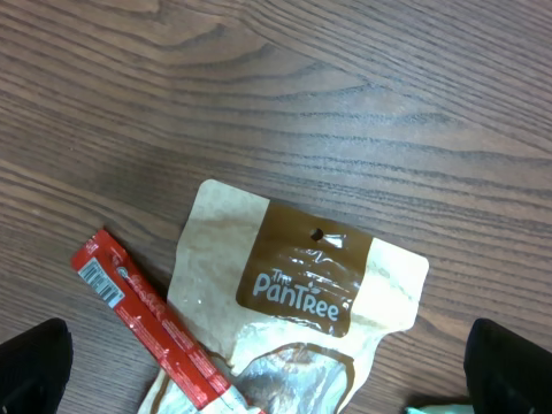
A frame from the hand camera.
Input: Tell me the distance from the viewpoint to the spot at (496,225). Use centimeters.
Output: Its depth is about 24.6 centimeters.
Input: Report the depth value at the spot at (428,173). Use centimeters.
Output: Its depth is about 23.8 centimeters.
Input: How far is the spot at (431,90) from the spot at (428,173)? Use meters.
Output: Looks like 0.050 meters.
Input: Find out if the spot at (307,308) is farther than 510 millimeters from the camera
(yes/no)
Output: no
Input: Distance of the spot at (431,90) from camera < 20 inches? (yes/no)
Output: yes
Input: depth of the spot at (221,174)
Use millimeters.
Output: 230 millimeters, roughly.
